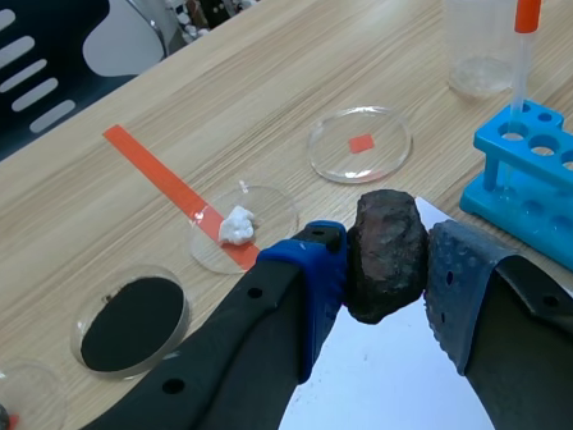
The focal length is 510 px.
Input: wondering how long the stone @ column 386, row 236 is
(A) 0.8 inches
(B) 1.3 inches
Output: (B) 1.3 inches
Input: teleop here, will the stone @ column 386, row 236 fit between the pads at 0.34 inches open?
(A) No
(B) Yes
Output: (A) No
